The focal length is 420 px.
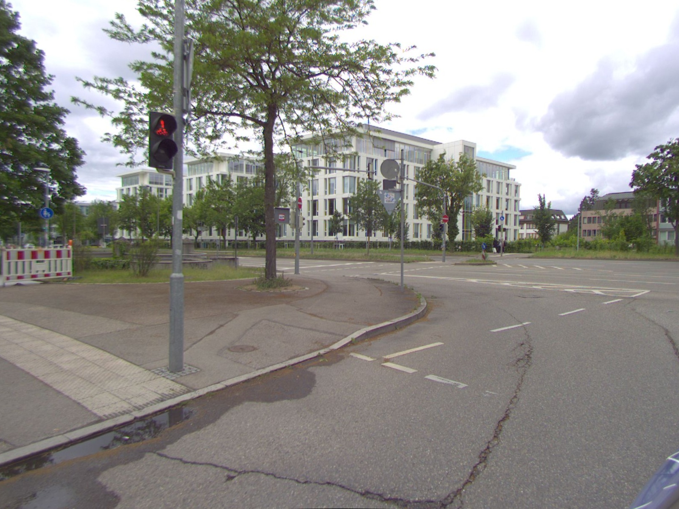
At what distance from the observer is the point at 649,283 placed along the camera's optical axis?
15.9m

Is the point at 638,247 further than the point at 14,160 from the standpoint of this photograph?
Yes

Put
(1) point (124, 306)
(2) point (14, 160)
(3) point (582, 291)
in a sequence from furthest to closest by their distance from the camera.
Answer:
(2) point (14, 160)
(3) point (582, 291)
(1) point (124, 306)

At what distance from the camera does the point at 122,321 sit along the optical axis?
23.1ft

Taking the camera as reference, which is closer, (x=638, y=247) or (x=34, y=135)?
(x=34, y=135)

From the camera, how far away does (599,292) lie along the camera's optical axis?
44.8 ft

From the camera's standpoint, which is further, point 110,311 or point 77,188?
point 77,188

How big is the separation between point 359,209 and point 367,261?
6.08m

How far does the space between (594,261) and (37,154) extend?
33.8m

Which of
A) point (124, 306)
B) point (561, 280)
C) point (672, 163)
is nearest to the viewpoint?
point (124, 306)

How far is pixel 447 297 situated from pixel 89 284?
10.4 metres

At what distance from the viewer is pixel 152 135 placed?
15.1ft

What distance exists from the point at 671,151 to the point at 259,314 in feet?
124

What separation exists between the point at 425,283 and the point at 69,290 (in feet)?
40.2

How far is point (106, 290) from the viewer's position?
10.9 metres

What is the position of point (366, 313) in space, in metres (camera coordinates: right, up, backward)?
(0.56, -1.14, -8.48)

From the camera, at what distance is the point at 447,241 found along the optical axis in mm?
52880

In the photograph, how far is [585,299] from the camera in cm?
1208

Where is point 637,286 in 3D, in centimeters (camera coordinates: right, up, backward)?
(1072, -111, -1508)

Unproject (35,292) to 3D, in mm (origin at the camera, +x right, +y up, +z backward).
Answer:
(-7439, -892, -10379)

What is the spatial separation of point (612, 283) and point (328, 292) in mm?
11962

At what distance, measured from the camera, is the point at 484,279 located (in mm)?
18494

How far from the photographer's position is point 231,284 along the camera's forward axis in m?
12.9
